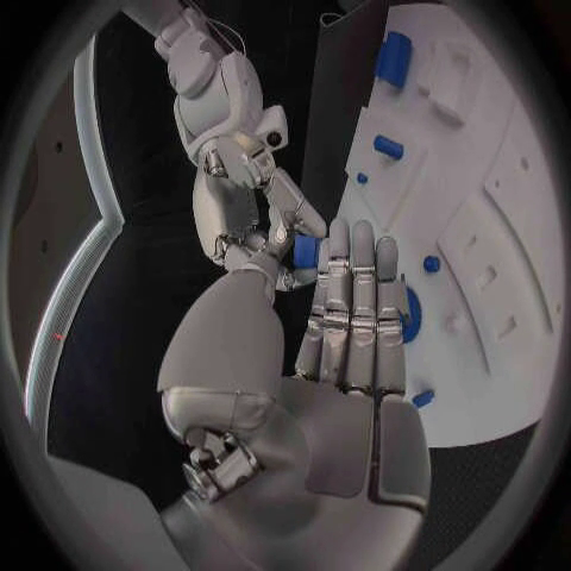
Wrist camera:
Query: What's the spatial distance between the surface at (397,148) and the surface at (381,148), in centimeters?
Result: 2.1
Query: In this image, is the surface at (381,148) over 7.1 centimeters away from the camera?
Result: Yes.
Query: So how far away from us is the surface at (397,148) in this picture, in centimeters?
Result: 12.7
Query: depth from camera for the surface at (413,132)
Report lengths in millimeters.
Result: 109
